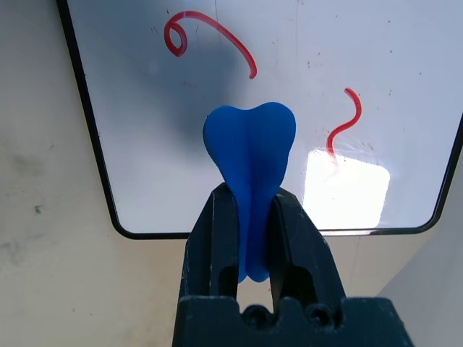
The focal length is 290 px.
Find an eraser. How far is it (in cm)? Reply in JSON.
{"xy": [249, 155], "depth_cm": 10.5}
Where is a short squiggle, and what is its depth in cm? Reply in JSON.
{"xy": [357, 113], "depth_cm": 16.6}
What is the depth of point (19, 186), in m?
0.151
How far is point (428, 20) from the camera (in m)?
0.148
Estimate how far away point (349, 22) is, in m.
0.147
